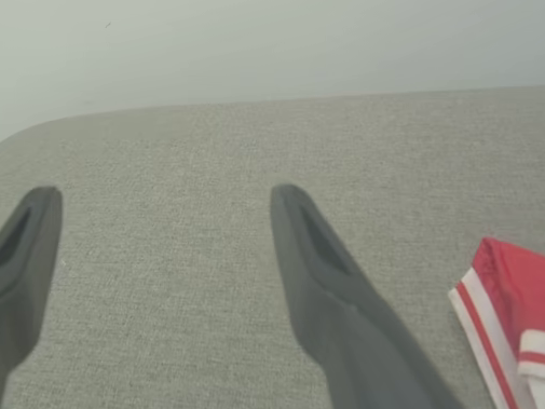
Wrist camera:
depth order point <351, 163> vs point <305, 25> - farther: point <305, 25>
camera depth of point <229, 173> (centimetres): 38
lens-to-point <18, 237> distance (centimetres): 9
